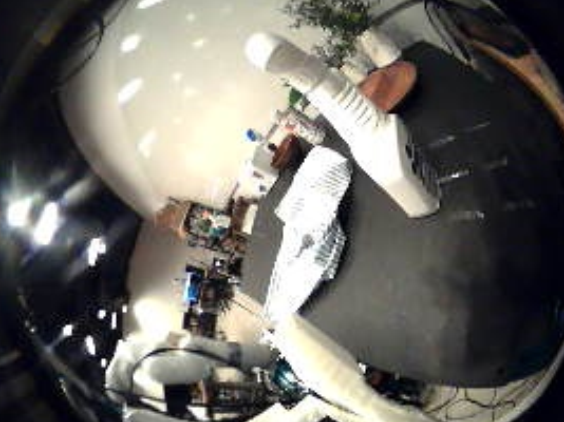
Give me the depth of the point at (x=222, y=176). roughly 1625 millimeters
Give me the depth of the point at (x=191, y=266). roughly 4456 millimeters
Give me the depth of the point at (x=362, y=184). roughly 323 millimeters
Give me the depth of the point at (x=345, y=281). roughly 267 millimeters
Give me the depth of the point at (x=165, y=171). roughly 1691 millimeters
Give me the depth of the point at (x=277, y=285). roughly 441 millimeters
